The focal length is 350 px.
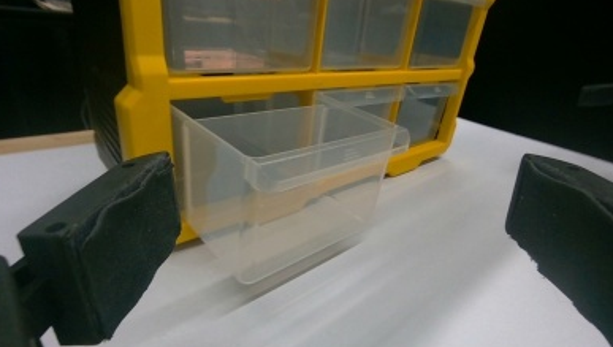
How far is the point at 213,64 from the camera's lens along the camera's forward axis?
0.221 m

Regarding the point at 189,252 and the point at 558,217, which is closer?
the point at 558,217

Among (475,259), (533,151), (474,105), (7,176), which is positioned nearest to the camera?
(475,259)

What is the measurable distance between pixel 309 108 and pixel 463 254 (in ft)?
0.573

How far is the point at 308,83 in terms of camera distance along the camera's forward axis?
269 millimetres

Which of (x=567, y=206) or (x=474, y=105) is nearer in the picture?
(x=567, y=206)

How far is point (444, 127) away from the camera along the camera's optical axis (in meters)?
0.457

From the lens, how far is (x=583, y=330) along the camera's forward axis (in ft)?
0.715

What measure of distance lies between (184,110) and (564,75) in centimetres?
70.5

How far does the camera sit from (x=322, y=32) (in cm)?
26.4

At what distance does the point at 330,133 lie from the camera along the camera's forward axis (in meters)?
0.272

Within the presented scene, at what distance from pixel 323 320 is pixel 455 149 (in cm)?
40.7

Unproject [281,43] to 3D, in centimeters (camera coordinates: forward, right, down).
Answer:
(24.8, -1.8, -9.3)

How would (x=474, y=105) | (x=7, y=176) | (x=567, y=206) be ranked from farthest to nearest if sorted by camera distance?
(x=474, y=105)
(x=7, y=176)
(x=567, y=206)

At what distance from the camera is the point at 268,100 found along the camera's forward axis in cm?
26.3

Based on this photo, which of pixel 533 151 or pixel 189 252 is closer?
pixel 189 252

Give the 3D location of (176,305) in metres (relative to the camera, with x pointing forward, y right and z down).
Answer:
(0.205, -0.077, 0.078)

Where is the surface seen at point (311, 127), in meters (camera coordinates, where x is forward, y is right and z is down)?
(0.269, 0.004, -0.036)

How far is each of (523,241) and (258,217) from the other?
0.426 ft

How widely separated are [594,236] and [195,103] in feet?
0.699

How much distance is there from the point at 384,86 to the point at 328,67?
7.3 centimetres

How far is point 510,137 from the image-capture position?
626 millimetres

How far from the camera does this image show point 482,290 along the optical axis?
0.799ft
